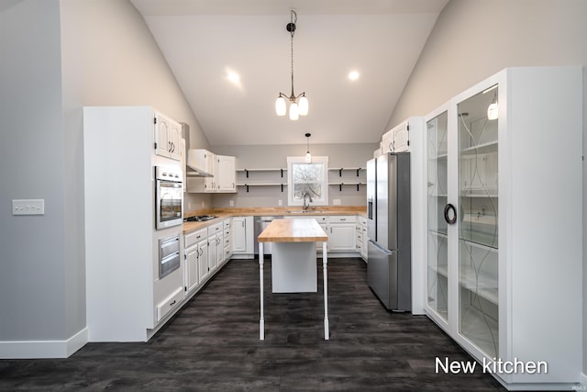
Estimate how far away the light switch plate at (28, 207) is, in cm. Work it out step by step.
Edge pixels: (12, 207), (44, 207)
Actual size ≈ 25.8 cm
Size in pixels = 44 - 12 = 32 px
Focal length ≈ 270 px
Depth = focal length * actual size / size in pixels = 270 * 25.8 / 32 = 217.7 cm
